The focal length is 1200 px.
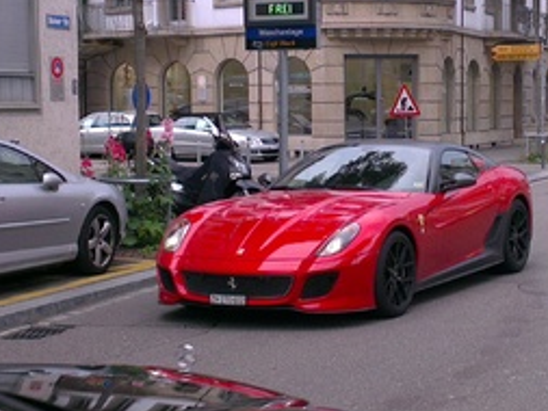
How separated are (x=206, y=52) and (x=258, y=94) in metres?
2.33

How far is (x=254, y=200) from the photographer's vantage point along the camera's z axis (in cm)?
987

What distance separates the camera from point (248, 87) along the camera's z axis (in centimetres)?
3979

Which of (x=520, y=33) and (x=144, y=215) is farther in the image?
(x=520, y=33)

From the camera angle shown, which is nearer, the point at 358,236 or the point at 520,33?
the point at 358,236

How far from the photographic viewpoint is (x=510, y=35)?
43436 millimetres

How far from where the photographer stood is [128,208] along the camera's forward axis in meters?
13.5

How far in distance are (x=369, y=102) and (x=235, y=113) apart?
4.76 meters

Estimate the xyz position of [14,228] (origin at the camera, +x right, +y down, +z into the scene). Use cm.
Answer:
(-219, 19, 1039)

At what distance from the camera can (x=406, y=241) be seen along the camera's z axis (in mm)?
9408

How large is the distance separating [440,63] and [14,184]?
2891 centimetres

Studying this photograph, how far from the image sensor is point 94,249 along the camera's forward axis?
1172cm

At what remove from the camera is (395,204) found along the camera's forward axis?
9.51 meters

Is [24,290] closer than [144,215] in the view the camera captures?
Yes

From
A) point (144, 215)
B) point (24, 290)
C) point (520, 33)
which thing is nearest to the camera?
point (24, 290)

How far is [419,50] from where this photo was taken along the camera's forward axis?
37493mm

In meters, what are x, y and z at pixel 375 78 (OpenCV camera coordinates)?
(3.20, -3.98, 37.52)

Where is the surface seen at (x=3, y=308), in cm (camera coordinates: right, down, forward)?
(-215, 82, 981)

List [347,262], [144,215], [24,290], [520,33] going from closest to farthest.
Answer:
1. [347,262]
2. [24,290]
3. [144,215]
4. [520,33]

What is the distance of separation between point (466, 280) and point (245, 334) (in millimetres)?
3336

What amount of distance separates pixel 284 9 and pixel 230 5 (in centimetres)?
2498

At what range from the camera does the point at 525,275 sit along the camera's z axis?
37.9 feet

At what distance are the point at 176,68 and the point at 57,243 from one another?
31105 millimetres
